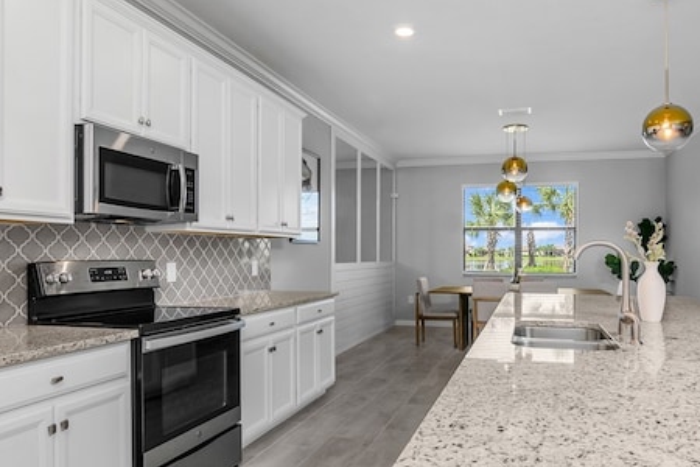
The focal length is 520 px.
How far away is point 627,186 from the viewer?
7212 mm

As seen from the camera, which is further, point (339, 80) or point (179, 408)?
point (339, 80)

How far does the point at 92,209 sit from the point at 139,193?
0.29 metres

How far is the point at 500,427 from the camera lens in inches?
36.7

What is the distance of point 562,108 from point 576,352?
165 inches

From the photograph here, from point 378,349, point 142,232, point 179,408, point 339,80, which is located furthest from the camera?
point 378,349

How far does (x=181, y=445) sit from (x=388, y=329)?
551 centimetres

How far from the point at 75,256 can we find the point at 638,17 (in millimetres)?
3454

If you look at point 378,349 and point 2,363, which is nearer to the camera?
point 2,363

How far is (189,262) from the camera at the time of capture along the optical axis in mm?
3479

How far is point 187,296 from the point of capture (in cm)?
344

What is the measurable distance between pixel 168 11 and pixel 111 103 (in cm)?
104

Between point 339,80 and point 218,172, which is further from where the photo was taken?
point 339,80

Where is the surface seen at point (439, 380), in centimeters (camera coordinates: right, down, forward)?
(81, 132, 460)

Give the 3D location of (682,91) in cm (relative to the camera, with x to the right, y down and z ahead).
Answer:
(300, -129, 450)

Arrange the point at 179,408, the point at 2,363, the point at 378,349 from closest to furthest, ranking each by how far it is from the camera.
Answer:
the point at 2,363 < the point at 179,408 < the point at 378,349

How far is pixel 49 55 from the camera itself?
7.22ft

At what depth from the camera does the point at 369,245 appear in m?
7.45

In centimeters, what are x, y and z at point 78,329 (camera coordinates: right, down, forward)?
(-109, 39, 221)

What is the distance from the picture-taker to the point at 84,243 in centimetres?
272

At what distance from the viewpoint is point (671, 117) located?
2.42m

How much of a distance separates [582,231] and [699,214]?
1860mm

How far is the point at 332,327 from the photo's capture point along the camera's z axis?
426cm
